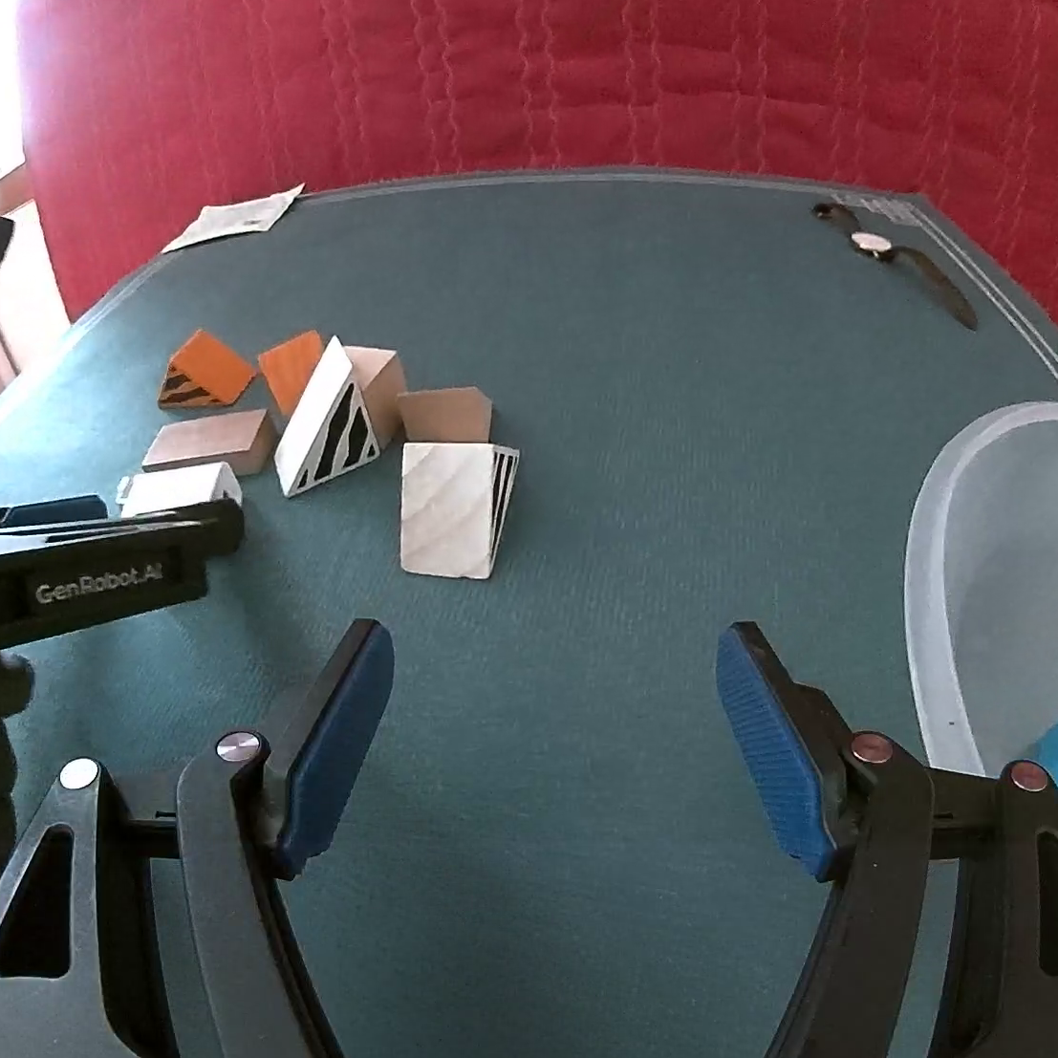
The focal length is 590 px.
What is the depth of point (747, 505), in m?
0.19
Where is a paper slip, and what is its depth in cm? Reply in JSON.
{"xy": [254, 215], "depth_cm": 49.3}
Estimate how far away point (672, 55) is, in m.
0.43
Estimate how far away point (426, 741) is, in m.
0.14
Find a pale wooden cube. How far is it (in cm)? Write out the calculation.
Pixel: (456, 486)
Edge pixels: (457, 577), (460, 443)
Size in pixels = sqrt((460 - 457)**2 + (577 - 443)**2) = 134 px
True size ~ 4.1 cm
Distance from the camera = focal length * true size / size in pixels = 590 * 4.1 / 134 = 18.1 cm
